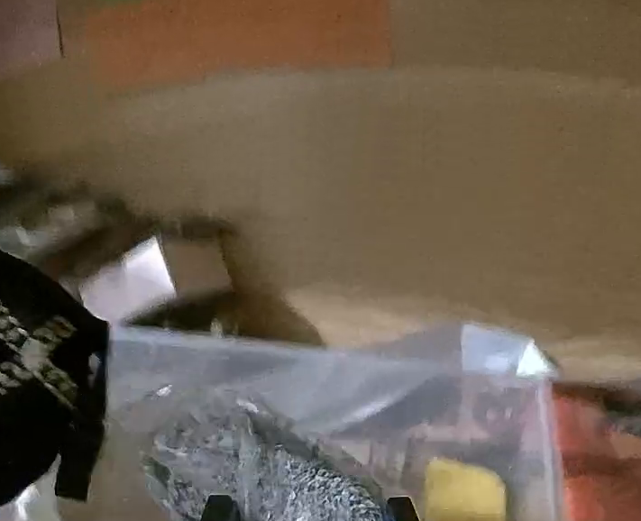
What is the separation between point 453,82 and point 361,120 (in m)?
0.06

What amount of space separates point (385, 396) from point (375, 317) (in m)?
0.10

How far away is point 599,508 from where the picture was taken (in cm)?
23.3

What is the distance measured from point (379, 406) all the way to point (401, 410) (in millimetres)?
11

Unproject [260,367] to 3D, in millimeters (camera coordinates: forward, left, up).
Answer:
(255, 28, -49)

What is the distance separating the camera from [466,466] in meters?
0.23

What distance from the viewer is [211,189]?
1.191 ft

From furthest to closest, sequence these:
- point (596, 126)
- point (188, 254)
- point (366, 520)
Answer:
point (188, 254), point (596, 126), point (366, 520)

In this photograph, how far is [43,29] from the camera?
35.7 centimetres

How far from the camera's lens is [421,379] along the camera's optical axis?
236 mm

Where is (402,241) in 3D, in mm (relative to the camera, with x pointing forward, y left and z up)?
(332, -49, 12)

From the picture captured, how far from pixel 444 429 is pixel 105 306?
213 millimetres

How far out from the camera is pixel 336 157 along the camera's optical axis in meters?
0.33

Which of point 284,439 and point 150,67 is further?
point 150,67

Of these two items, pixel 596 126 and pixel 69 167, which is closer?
pixel 596 126

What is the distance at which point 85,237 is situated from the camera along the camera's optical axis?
0.34 metres

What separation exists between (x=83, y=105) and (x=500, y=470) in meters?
0.36

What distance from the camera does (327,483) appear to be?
0.11m

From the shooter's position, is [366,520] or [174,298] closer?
[366,520]

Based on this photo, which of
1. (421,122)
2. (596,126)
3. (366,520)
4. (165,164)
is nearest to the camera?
(366,520)

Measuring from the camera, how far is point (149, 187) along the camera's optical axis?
1.241 ft

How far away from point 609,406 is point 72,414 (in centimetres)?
31.2

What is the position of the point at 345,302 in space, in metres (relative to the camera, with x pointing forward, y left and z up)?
(0.359, -0.016, -0.027)
